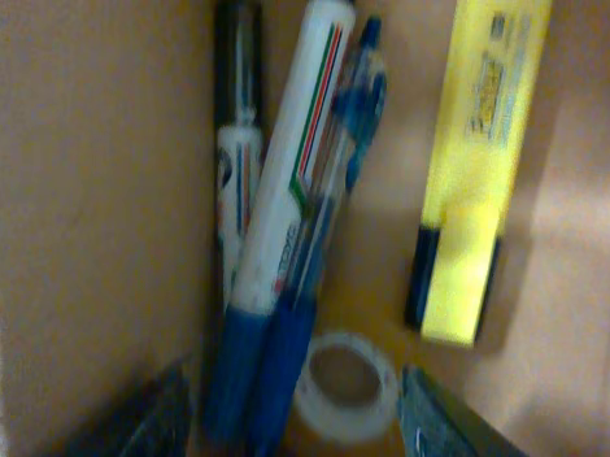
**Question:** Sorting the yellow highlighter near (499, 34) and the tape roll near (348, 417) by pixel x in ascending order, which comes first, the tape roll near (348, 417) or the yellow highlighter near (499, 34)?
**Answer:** The tape roll

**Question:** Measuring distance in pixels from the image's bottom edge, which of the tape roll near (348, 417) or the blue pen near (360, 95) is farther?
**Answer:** The blue pen

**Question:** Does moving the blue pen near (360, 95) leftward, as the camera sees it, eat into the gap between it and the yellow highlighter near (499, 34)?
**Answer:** No

